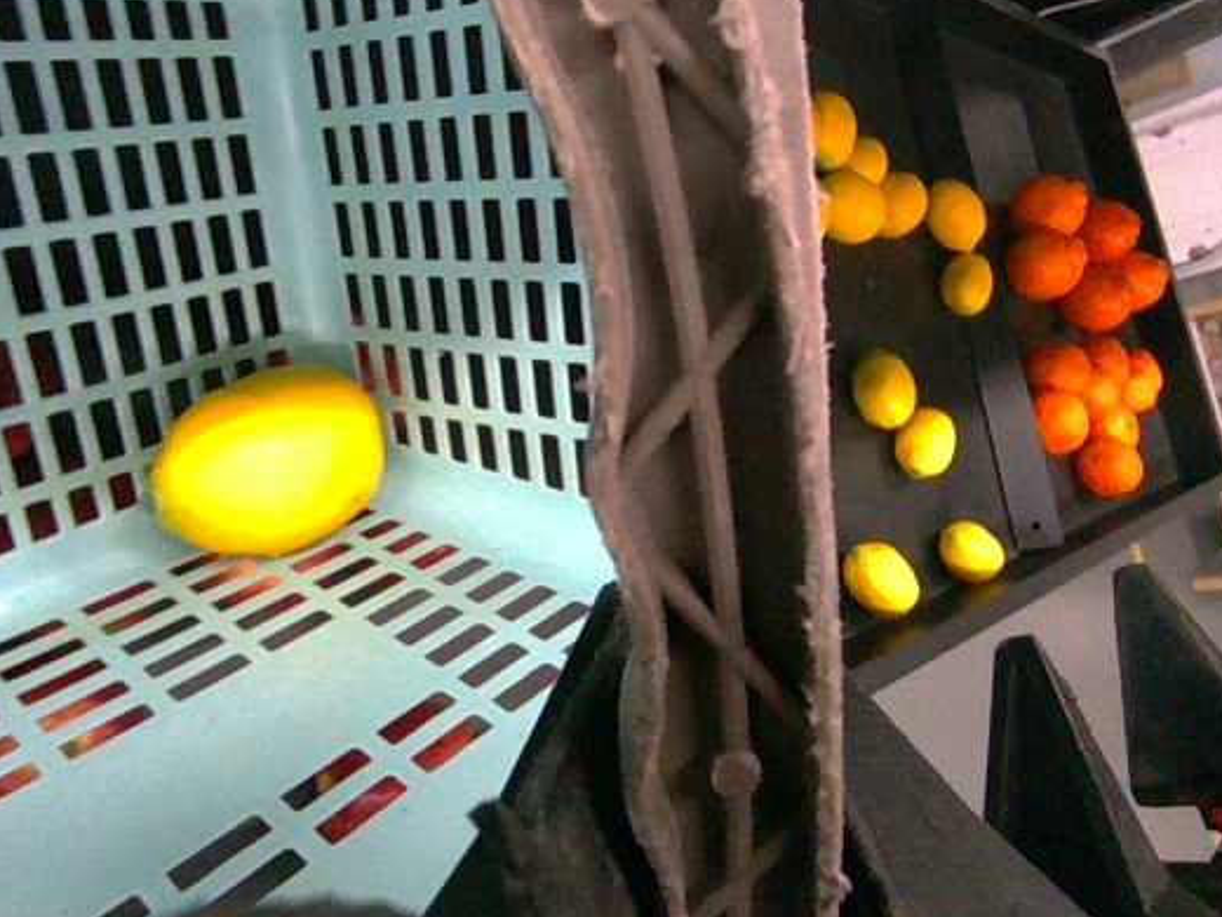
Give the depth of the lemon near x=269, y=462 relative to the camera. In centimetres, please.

About 30.1 cm

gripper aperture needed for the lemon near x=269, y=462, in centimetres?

About 7.8 cm

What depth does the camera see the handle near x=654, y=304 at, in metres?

About 0.068 m

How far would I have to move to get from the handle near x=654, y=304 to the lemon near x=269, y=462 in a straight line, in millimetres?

About 258 mm

